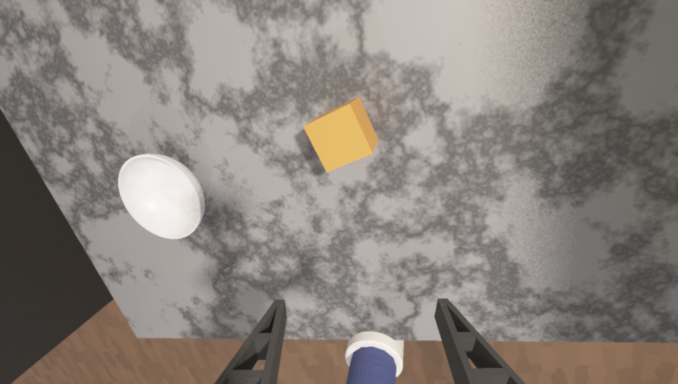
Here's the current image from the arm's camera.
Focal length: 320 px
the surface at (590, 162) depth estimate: 336 mm
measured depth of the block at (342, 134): 327 mm
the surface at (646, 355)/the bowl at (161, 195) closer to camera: the bowl at (161, 195)
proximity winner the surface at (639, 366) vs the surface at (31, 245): the surface at (31, 245)
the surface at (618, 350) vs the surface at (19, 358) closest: the surface at (19, 358)
